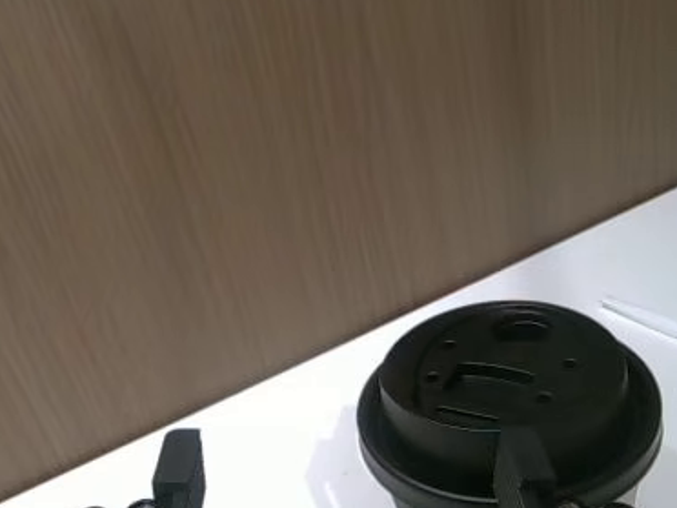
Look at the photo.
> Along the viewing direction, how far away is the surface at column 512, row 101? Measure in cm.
I'd say 43.8cm.
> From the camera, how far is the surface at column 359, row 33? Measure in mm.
Looks like 379mm.
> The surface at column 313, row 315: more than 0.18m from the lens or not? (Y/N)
Y
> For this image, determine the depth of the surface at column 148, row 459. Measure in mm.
Somewhere near 376mm.
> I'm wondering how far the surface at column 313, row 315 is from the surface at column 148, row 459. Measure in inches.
I'd say 4.9in.
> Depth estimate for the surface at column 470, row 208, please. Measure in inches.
It's 17.7in away.
